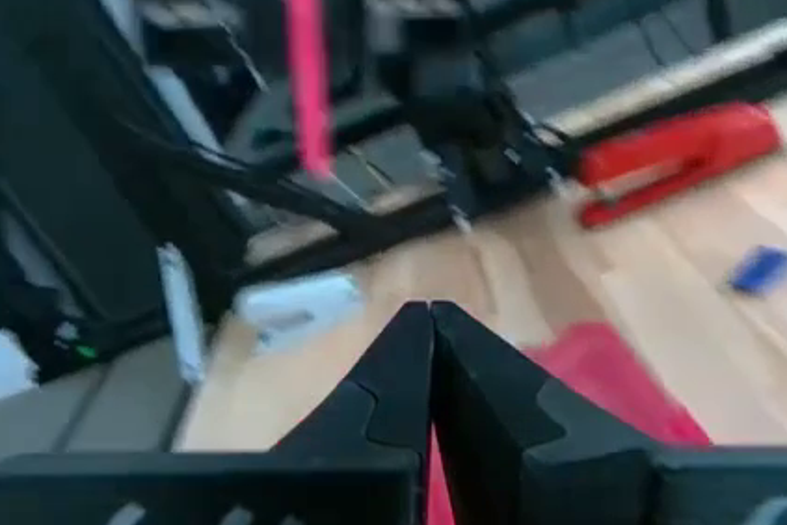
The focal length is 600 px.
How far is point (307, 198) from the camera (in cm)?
65.9
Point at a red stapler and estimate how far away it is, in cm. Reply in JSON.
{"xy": [694, 146], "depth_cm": 51.7}
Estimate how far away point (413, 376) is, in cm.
7.4
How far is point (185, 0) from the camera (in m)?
0.314
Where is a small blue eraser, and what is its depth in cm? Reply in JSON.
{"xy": [765, 269], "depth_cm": 41.3}
